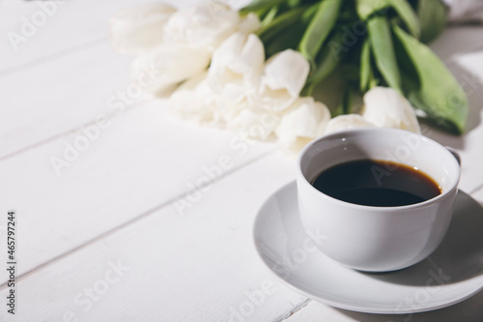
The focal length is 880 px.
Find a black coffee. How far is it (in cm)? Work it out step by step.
Pixel: (377, 184)
Edge pixels: (314, 180), (440, 188)
Size in pixels = √((440 − 314)² + (188 − 180)²) = 126 px
True size ≈ 7.6 cm
Depth = focal length × true size / size in pixels = 880 × 7.6 / 126 = 53.1 cm
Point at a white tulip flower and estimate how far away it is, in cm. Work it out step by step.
Pixel: (169, 65)
Edge pixels: (131, 73), (210, 56)
Size in pixels = √((210 − 131)² + (73 − 56)²) = 81 px
True size ≈ 6.5 cm
Depth = focal length × true size / size in pixels = 880 × 6.5 / 81 = 70.6 cm
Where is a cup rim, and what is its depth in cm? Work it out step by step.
Pixel: (376, 207)
Edge pixels: (297, 162), (459, 180)
Size in pixels = √((459 − 297)² + (180 − 162)²) = 163 px
True size ≈ 9.0 cm
Depth = focal length × true size / size in pixels = 880 × 9.0 / 163 = 48.6 cm
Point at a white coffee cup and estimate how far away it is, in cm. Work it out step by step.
Pixel: (376, 222)
Edge pixels: (298, 195), (453, 203)
Size in pixels = √((453 − 298)² + (203 − 195)²) = 155 px
True size ≈ 8.8 cm
Depth = focal length × true size / size in pixels = 880 × 8.8 / 155 = 50.0 cm
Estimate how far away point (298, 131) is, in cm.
63.2
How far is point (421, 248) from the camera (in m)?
0.497
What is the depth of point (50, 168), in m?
0.676
